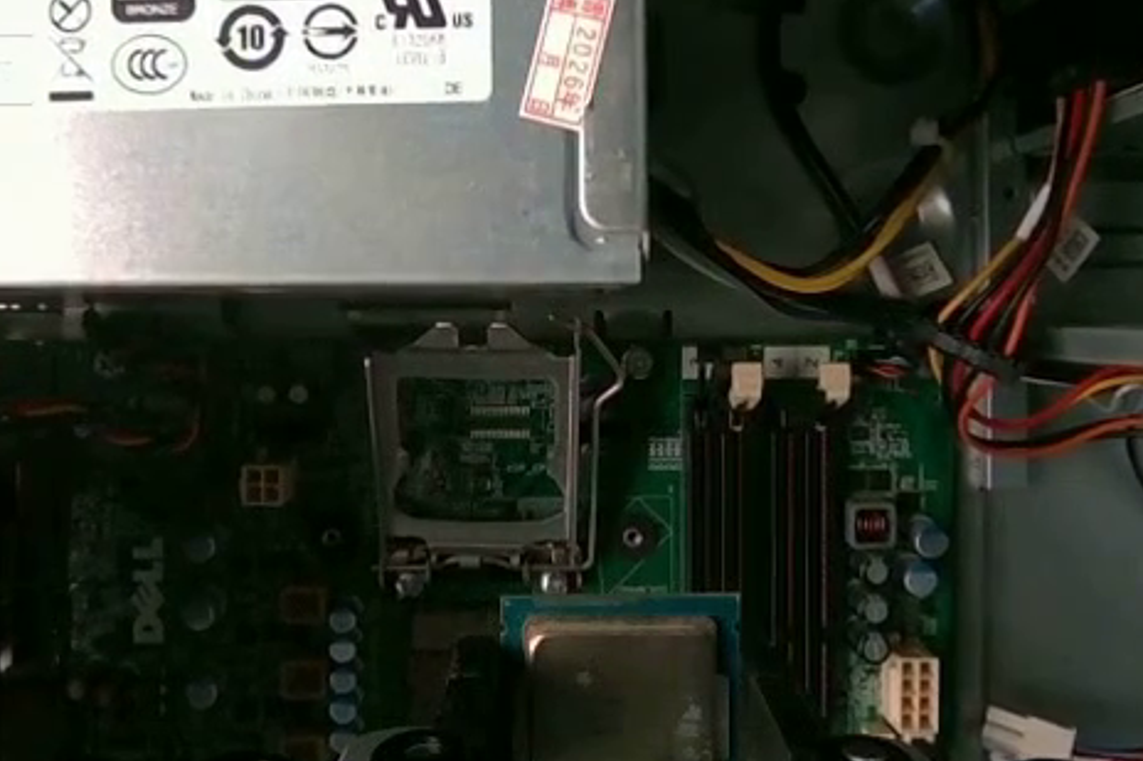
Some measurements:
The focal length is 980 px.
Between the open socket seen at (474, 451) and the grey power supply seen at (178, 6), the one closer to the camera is the grey power supply.
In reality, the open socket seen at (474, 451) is 4.8 centimetres wide.
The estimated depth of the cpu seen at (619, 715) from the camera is 15.4 centimetres.
